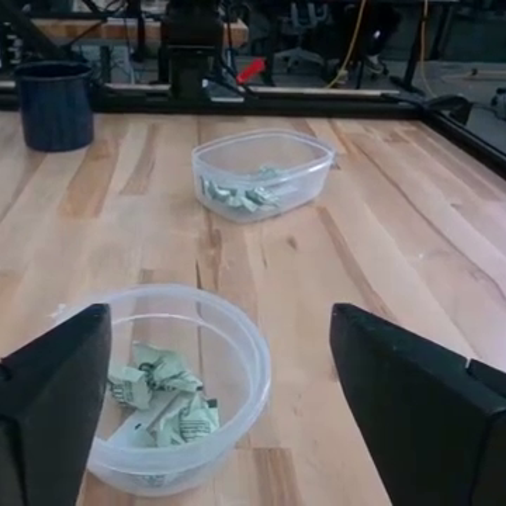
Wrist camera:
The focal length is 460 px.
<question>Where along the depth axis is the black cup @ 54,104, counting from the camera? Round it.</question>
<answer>53 cm</answer>
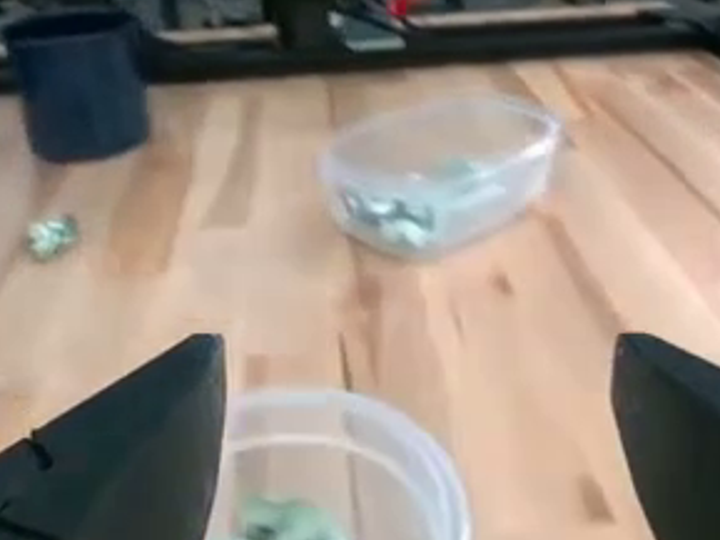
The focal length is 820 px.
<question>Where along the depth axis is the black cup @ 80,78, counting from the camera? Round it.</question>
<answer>54 cm</answer>
